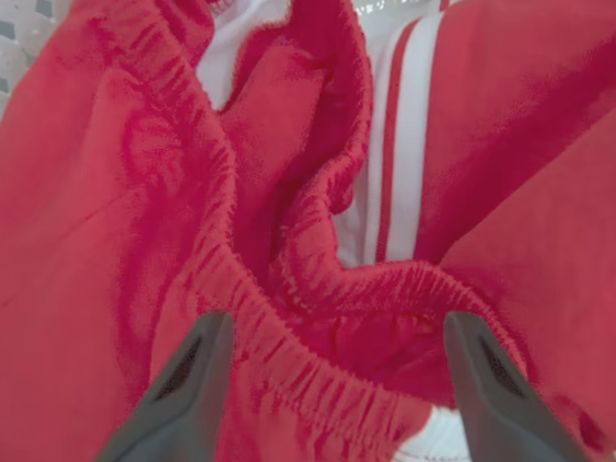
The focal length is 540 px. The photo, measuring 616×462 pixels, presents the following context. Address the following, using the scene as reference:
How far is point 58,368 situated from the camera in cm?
13.9

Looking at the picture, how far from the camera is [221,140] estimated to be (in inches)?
5.69

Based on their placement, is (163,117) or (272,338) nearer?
(272,338)

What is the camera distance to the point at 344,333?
0.457 ft

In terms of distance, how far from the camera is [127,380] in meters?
0.139

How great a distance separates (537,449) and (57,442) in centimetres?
11.9

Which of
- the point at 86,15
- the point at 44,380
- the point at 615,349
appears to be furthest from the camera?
the point at 86,15

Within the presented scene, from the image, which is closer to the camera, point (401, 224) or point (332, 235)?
point (332, 235)

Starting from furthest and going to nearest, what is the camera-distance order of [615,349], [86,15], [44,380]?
1. [86,15]
2. [44,380]
3. [615,349]

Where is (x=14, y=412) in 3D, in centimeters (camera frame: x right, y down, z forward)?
(-7.5, 4.6, 13.5)

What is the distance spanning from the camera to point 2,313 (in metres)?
0.144

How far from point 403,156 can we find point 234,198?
0.181 feet

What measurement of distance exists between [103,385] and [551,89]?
0.140 m

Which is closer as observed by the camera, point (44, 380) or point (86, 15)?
point (44, 380)

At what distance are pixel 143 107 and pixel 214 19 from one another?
42 mm

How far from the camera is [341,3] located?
0.163 meters

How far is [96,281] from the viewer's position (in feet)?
0.470

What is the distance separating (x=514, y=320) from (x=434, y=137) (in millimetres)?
61

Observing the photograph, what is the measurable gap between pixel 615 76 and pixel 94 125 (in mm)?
134

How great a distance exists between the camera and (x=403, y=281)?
13.9 cm

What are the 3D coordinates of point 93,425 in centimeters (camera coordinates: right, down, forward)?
(-5.5, 5.0, 13.6)

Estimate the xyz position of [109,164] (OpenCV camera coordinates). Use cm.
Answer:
(-5.3, -1.8, 15.1)

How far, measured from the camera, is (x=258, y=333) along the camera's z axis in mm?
126
